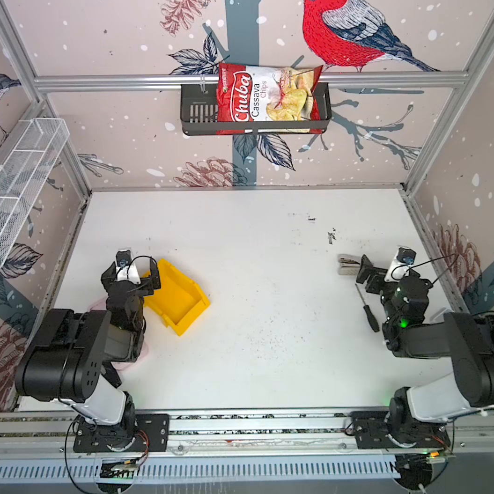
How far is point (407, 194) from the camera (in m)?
1.270
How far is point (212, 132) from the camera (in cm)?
93.5
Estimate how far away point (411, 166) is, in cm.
120.8
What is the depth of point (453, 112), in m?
1.016
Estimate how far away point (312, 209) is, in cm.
119.5
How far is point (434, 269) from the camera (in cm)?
103.5
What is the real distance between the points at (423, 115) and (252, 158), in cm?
55.4
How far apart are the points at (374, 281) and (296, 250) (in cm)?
28.3
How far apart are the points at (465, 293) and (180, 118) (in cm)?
95.4
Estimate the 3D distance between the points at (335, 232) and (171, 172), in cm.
60.9
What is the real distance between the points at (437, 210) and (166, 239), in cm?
88.9
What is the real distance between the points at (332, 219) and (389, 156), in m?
0.305
